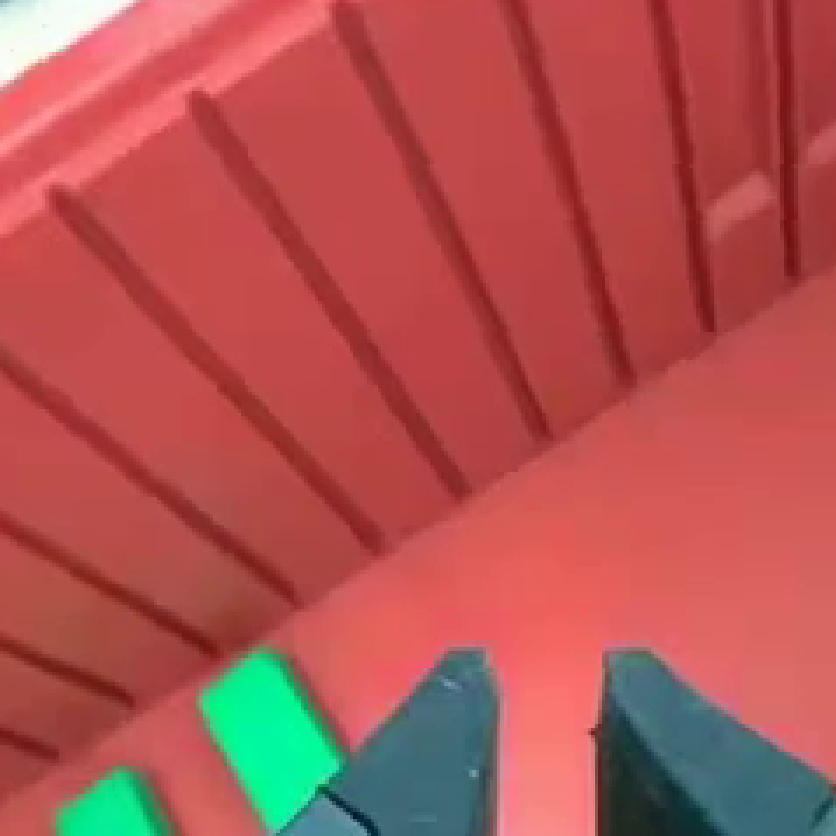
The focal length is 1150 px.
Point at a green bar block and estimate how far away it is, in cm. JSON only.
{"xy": [271, 729], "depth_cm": 35.0}
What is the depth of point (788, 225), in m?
0.33
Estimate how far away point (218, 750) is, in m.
0.37
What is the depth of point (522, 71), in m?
0.23
